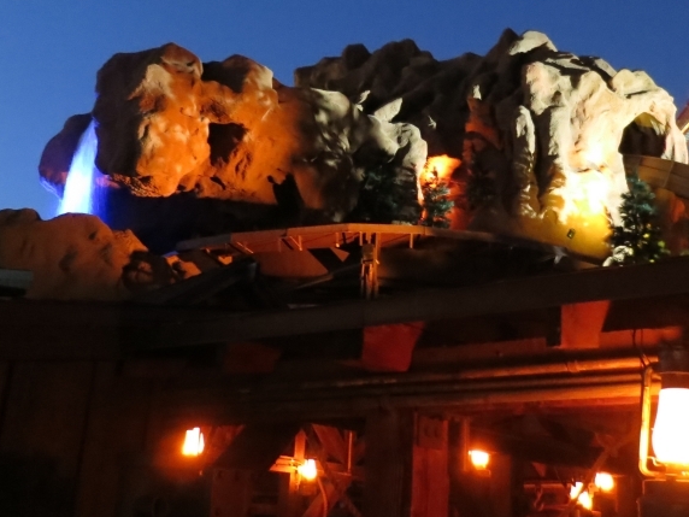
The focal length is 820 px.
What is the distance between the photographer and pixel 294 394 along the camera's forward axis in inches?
224

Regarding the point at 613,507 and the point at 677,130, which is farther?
the point at 677,130

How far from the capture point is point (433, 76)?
112 feet

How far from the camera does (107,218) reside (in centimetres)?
2745

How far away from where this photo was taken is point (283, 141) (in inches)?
1085

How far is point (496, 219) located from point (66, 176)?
1562 centimetres

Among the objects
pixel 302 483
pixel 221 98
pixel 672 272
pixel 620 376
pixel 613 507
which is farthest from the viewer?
pixel 221 98

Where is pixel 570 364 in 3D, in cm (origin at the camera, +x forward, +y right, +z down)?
(435, 121, 57)

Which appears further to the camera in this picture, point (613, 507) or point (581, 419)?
point (613, 507)

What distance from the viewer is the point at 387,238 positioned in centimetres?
2126

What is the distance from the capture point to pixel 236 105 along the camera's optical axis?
26.2m

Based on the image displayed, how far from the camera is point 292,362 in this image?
569 cm

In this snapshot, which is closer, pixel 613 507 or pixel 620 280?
pixel 620 280

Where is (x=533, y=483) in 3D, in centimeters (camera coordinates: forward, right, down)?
(1535, 355, 422)

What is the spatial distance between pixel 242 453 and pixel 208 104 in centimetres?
1998

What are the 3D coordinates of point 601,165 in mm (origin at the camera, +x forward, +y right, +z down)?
(30606, 9851, -3549)

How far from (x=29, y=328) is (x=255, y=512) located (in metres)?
14.2

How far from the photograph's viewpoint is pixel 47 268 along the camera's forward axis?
16.5 meters

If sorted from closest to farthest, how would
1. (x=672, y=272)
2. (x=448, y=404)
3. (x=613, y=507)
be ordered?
(x=672, y=272), (x=448, y=404), (x=613, y=507)

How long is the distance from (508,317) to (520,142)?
1025 inches

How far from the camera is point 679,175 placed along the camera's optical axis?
29329 millimetres

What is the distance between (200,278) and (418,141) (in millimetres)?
24978

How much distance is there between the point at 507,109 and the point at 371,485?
26793mm
